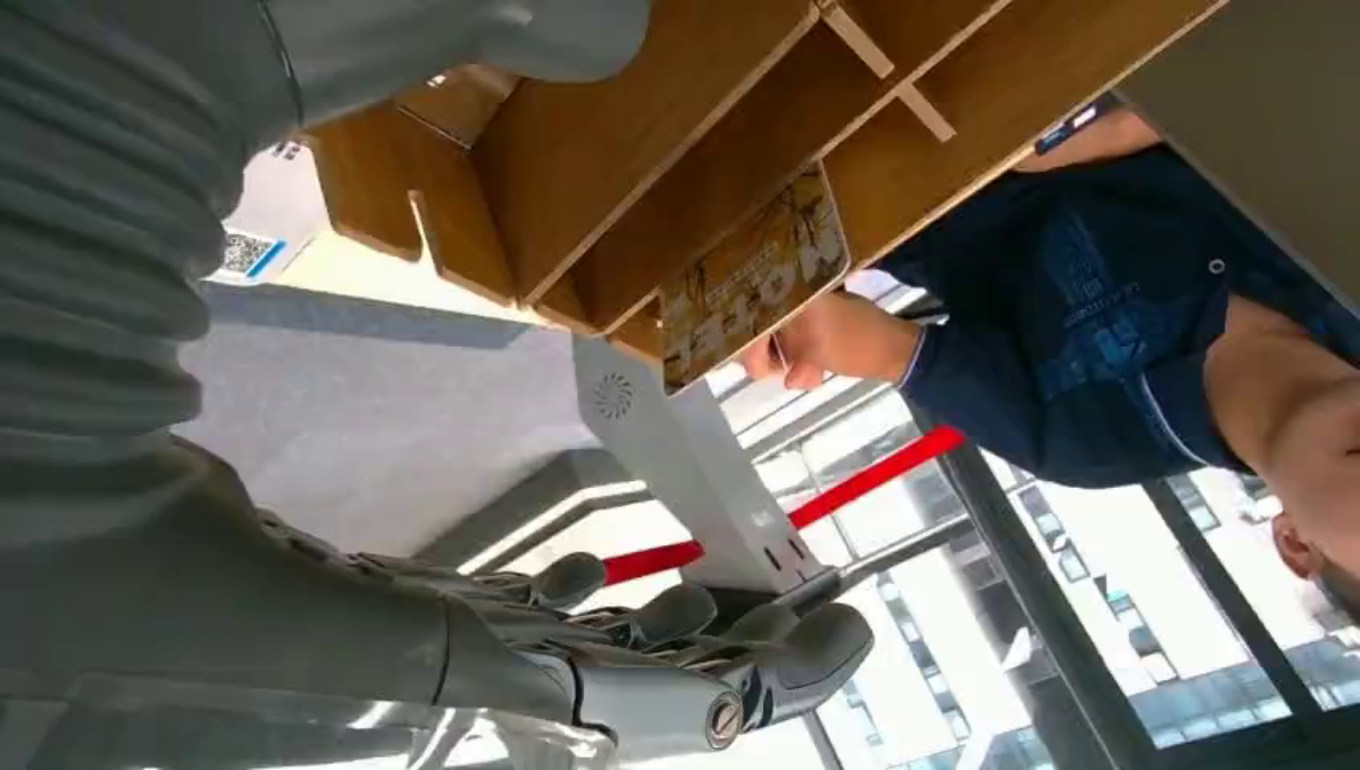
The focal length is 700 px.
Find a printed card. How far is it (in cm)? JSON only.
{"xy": [754, 273], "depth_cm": 15.4}
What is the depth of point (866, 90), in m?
0.145
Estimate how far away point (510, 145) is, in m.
0.180
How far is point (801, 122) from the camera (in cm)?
15.5
